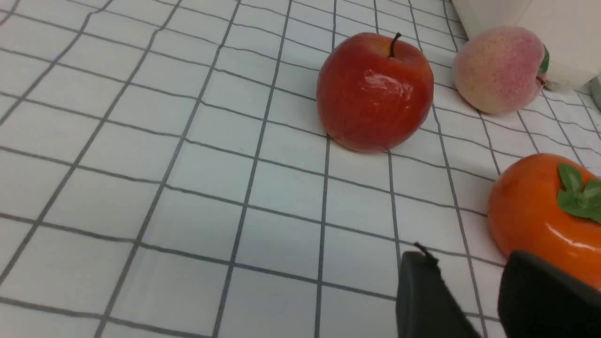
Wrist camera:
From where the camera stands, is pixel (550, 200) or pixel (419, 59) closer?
pixel (550, 200)
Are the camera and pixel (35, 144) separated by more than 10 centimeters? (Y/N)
Y
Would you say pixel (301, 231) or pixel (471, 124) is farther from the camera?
pixel (471, 124)
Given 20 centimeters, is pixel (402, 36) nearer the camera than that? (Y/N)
N
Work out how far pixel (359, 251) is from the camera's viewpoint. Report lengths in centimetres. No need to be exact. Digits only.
24
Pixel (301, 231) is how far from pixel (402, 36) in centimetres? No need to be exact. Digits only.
30
